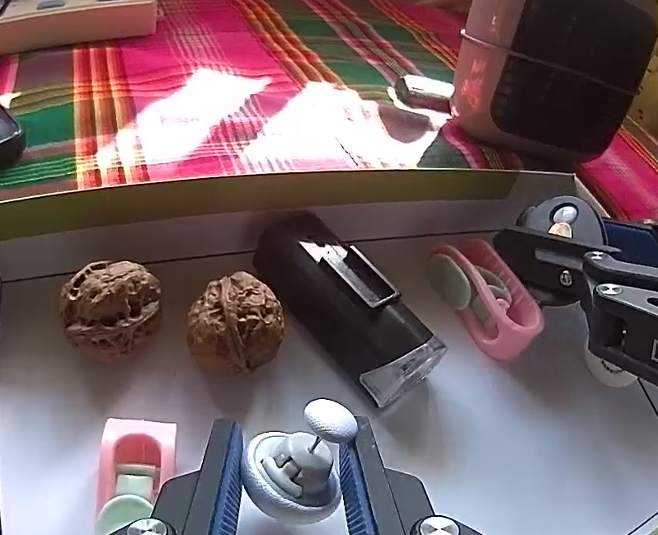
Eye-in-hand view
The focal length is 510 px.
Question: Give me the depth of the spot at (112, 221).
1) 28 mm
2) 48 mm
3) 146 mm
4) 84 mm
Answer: 3

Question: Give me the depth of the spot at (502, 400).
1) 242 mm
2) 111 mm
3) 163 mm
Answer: 3

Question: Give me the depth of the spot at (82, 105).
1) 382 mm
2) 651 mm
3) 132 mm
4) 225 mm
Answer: 4

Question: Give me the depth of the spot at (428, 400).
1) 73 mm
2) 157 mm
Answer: 2

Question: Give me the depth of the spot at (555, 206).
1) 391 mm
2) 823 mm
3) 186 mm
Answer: 3

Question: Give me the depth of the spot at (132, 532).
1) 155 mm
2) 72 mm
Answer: 2

